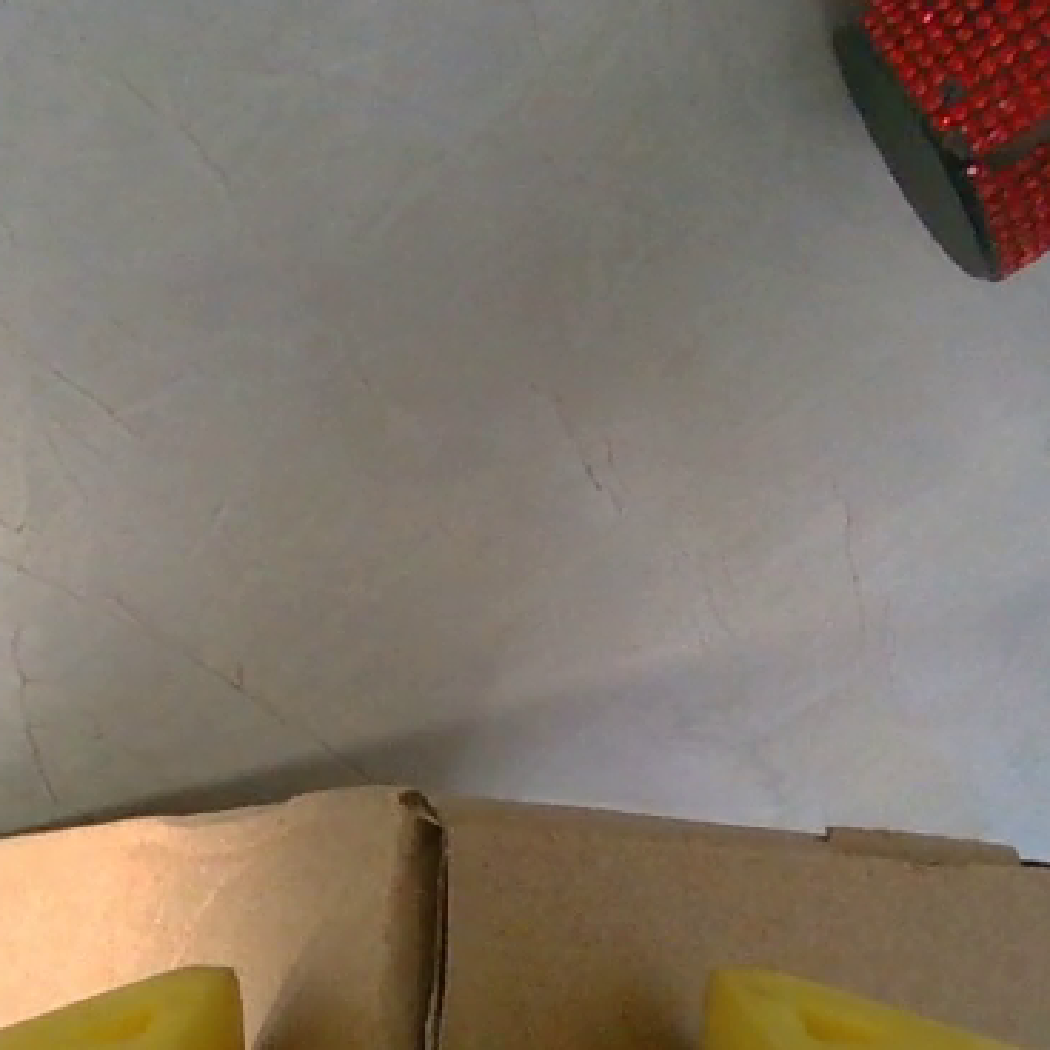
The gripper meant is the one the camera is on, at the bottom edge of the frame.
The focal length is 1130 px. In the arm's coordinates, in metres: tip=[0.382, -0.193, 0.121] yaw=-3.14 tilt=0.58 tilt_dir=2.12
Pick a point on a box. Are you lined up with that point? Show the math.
Box: at (472, 977)
Going straight down, the gripper lands at: (475, 1027)
Gap right in the image ≈ 0.000 m
Gap up in the image ≈ 0.009 m
Image right, in the arm's axes = (cos(yaw), sin(yaw)) = (cos(-3.14), sin(-3.14)) = (-1.000, -0.002)
Image up, in the arm's axes = (-sin(yaw), cos(yaw)) = (0.002, -1.000)
Move = gap right * image right + gap up * image up = 0.000 * (-1.000, -0.002) + 0.009 * (0.002, -1.000) = (0.000, -0.009) m
New position = tip + move = (0.382, -0.193) + (0.000, -0.009) = (0.382, -0.202) m
Length of the move = sqrt(0.000^2 + (-0.009)^2) = 0.009 m
Lined up (within 0.02 m)? 0.009 < 0.02, so yes
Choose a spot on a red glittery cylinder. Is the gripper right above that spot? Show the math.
Red glittery cylinder: at (1042, 64)
Going straight down, the gripper lands at: (475, 1027)
Gap right in the image ≈ 0.085 m
Gap up in the image ≈ 0.035 m
Image right, in the arm's axes = (cos(yaw), sin(yaw)) = (cos(-3.14), sin(-3.14)) = (-1.000, -0.002)
Image up, in the arm's axes = (-sin(yaw), cos(yaw)) = (0.002, -1.000)
Move = gap right * image right + gap up * image up = 0.085 * (-1.000, -0.002) + 0.035 * (0.002, -1.000) = (-0.085, -0.035) m
New position = tip + move = (0.382, -0.193) + (-0.085, -0.035) = (0.297, -0.228) m
Length of the move = sqrt((-0.085)^2 + (-0.035)^2) = 0.092 m
Lined up (within 0.02 m)? 0.092 >= 0.02, so no
